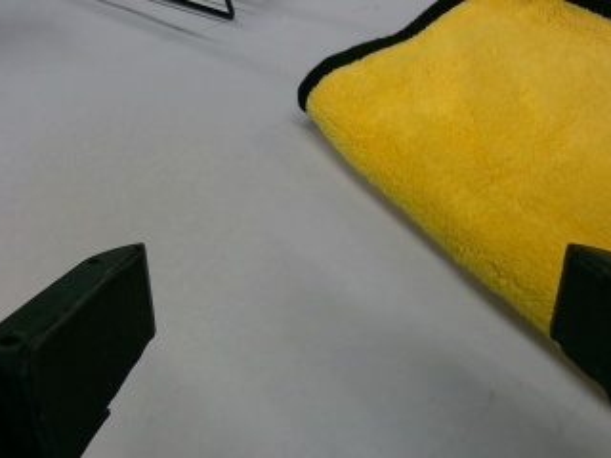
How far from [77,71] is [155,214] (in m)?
0.173

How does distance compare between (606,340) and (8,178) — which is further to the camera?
(8,178)

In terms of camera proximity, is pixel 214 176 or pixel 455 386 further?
pixel 214 176

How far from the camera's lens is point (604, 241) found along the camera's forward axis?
0.130 m

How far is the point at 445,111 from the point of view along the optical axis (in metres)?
0.176

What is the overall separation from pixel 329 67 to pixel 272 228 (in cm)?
8.4

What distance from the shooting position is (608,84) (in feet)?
0.554

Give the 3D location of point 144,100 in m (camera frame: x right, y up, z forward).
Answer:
(-0.099, 0.079, 0.255)

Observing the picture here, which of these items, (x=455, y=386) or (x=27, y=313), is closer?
(x=27, y=313)

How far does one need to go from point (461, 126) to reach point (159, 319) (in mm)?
142

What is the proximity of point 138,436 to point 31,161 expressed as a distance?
179 millimetres

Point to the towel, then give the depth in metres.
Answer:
[556,123], 0.163 metres

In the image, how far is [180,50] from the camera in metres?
0.286

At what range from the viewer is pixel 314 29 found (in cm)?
27.1

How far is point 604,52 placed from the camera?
0.592ft

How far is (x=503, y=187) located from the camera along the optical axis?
0.489 feet

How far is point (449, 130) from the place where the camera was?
0.169 meters

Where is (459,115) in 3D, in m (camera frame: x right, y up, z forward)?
(0.065, 0.048, 0.174)
